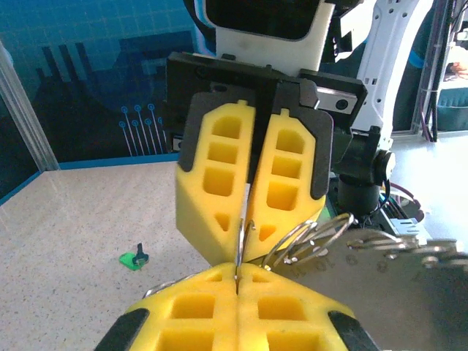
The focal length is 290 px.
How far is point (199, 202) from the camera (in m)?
0.098
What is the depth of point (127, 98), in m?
0.729
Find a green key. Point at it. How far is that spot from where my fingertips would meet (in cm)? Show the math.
Where the fingertips would meet: at (237, 279), depth ≈ 9.3 cm
Green key: at (133, 258), depth ≈ 43.9 cm
Ahead = object depth − fingertip depth = 43.9 − 9.3 = 34.6 cm
Right of the fingertips ≈ -15.7 cm
Down from the fingertips ≈ 9.5 cm
Total distance = √(ahead² + right² + down²) = √(34.6² + (-15.7)² + 9.5²) = 39.2 cm
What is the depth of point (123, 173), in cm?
70.5
